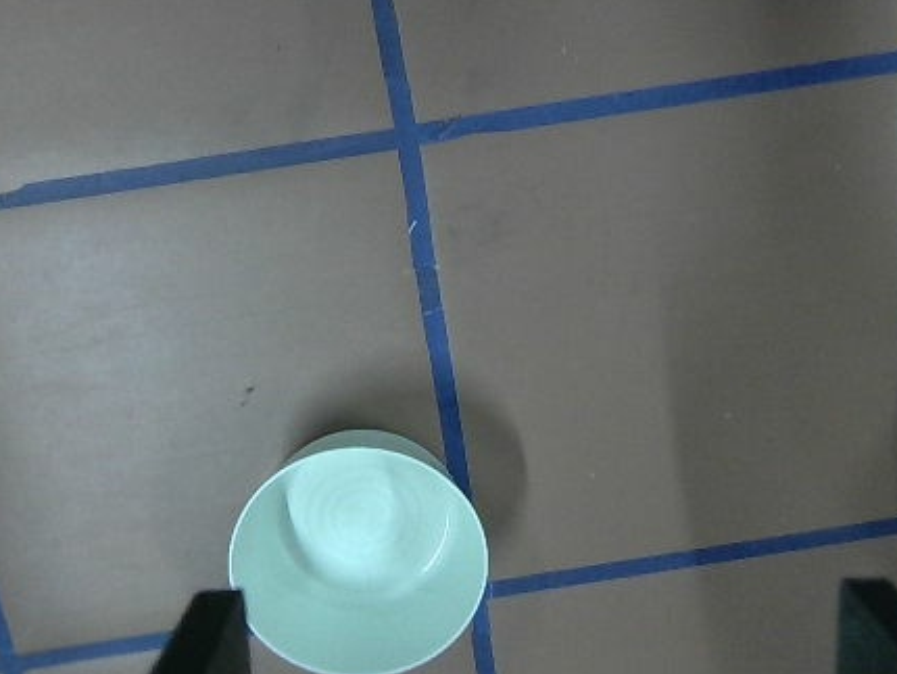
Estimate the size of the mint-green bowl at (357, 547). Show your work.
Real size ≈ 11.5 cm
Edges: (267, 646), (450, 478)
Size in pixels = √((450 − 267)² + (646 − 478)²) = 248 px
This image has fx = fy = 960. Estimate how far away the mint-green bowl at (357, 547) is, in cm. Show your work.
Distance from the camera = focal length × real size / size in pixels = 960 × 11.5 / 248 = 44.5 cm
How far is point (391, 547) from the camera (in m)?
0.488
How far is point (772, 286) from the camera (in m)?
0.465
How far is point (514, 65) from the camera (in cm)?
43.1
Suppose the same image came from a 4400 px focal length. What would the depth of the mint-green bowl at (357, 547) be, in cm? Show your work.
Distance from the camera = focal length × real size / size in pixels = 4400 × 11.5 / 248 = 204.0 cm
